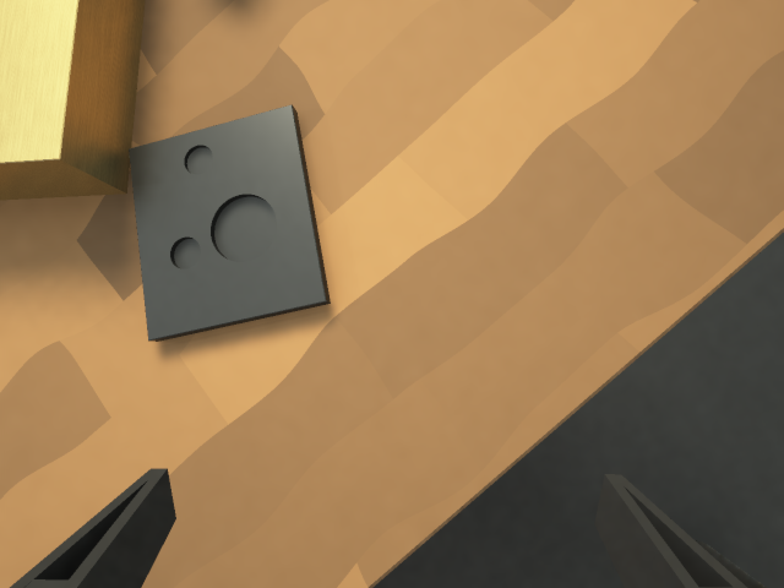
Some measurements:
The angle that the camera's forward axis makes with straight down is 12°.
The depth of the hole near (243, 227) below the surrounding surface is 4 mm.
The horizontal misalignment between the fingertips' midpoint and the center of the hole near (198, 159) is 207 mm.
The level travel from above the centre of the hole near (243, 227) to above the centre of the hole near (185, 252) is 39 mm.
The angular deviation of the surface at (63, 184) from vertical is 0°.
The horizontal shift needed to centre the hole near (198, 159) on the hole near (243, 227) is 55 mm.
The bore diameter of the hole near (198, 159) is 19 mm.
